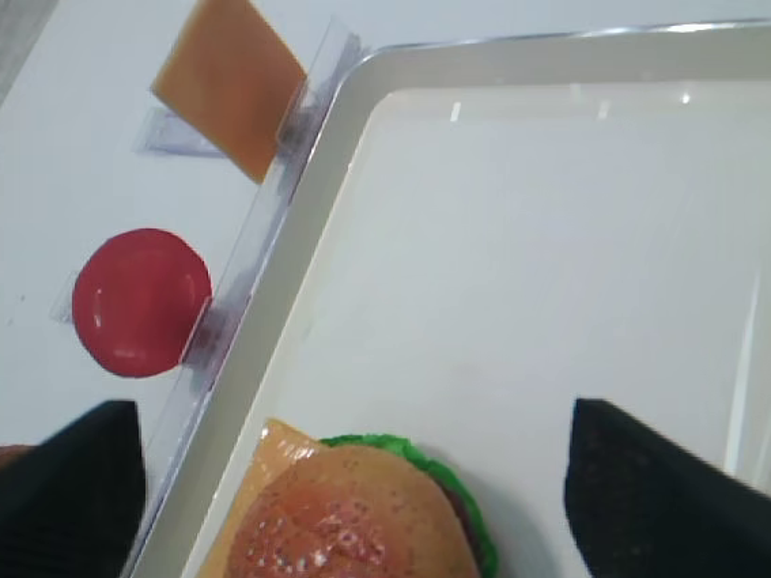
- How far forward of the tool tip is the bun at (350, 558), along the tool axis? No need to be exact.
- 2 inches
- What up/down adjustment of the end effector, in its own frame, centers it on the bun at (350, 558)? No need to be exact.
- down 3 inches
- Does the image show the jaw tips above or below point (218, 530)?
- above
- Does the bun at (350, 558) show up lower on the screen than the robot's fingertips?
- yes
